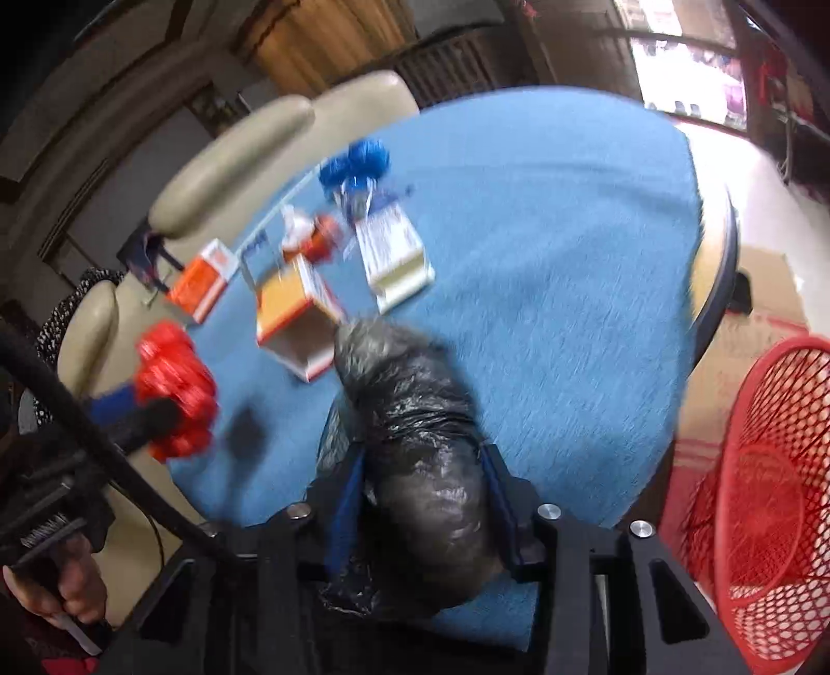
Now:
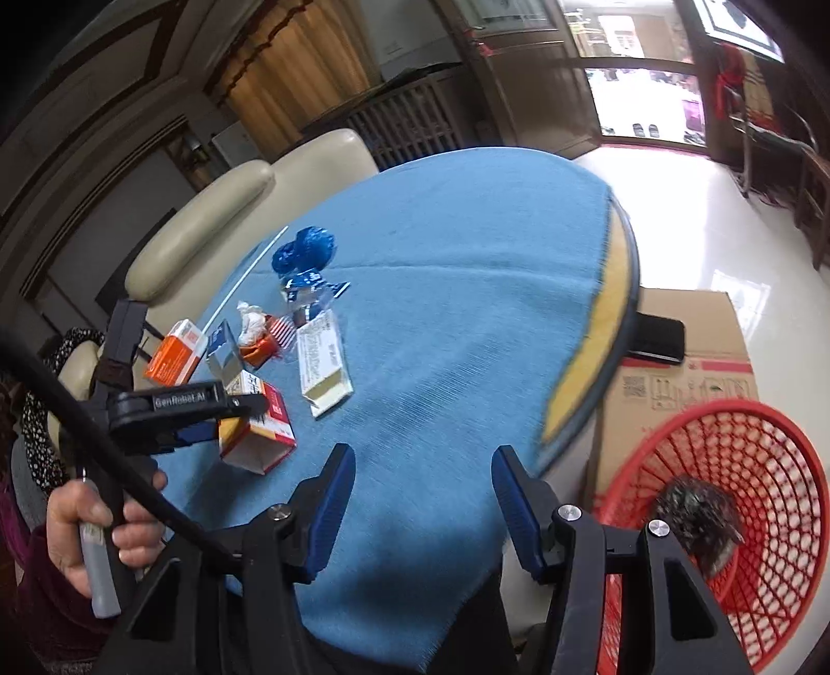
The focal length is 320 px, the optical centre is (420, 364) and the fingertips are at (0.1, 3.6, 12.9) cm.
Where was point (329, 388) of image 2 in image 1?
[405, 276]
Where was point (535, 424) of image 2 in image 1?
[677, 310]
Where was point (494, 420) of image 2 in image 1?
[625, 306]
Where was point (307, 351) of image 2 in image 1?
[372, 242]
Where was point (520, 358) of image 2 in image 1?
[636, 249]
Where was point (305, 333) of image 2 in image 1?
[368, 226]
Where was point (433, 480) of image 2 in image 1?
[564, 372]
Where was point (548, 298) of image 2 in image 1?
[651, 200]
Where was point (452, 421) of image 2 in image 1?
[574, 307]
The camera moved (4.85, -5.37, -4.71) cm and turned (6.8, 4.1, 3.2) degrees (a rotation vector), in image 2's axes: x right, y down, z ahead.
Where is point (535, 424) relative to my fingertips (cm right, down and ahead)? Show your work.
Match in image 1: (677, 310)
Lens distortion: too large to triangulate
Depth ≈ 18.1 cm
Right of the camera ≈ 6.9 cm
Down from the camera ≈ 3.6 cm
Offset = (right, down, depth) − fingertips = (6.9, 3.6, 18.1) − (0.1, 3.6, 12.9) = (6.8, 0.0, 5.2) cm
Between the fingers? no
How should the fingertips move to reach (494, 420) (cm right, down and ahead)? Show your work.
Match in image 1: (625, 306)
Lens distortion: too large to triangulate
Depth ≈ 19.5 cm
Right of the camera ≈ 4.7 cm
Down from the camera ≈ 3.5 cm
Offset = (right, down, depth) − fingertips = (4.7, 3.5, 19.5) − (0.1, 3.6, 12.9) = (4.6, -0.1, 6.6) cm
Between the fingers? no
